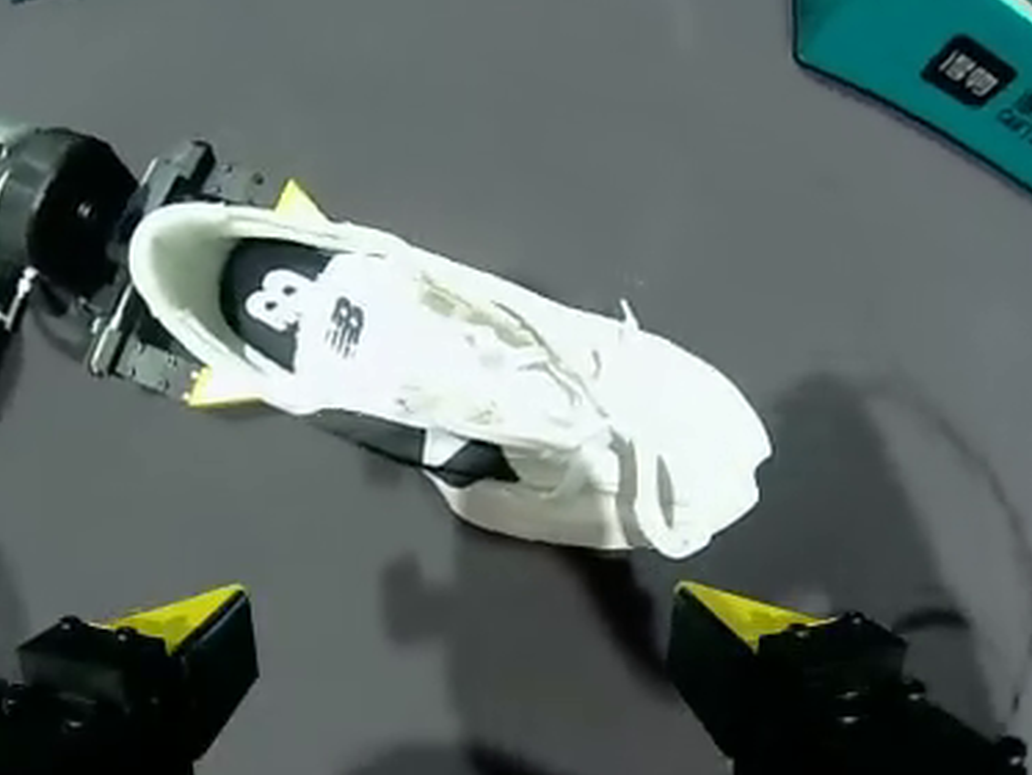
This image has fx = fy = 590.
<question>If the arm must stay on the far side of the floppy insole seen at (269, 274) from the shoe seen at (564, 426), which side of the floppy insole seen at (269, 274) should it be on, right or left?</question>
<answer>left</answer>
<question>Which side of centre, left or right, is the only one the floppy insole seen at (269, 274) is present in?</question>
<answer>left</answer>
